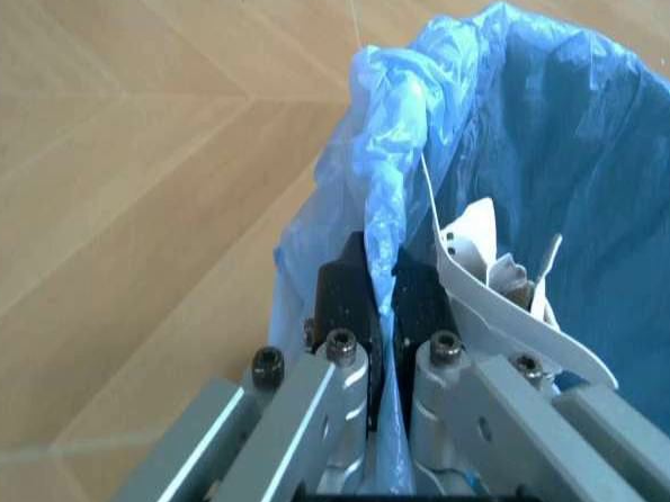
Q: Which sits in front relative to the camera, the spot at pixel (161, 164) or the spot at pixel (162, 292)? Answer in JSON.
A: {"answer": "spot at pixel (162, 292)"}
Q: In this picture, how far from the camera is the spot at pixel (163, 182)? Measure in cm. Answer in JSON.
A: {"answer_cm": 53.8}
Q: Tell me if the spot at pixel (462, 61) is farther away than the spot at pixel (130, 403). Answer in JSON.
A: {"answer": false}
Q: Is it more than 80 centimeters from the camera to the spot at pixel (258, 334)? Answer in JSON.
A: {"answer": false}
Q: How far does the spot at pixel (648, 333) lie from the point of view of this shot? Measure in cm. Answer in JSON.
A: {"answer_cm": 21.2}
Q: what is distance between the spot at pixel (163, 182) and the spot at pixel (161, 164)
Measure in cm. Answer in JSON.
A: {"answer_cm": 2.7}
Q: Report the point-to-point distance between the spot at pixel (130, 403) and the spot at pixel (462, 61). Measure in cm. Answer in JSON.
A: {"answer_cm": 43.0}
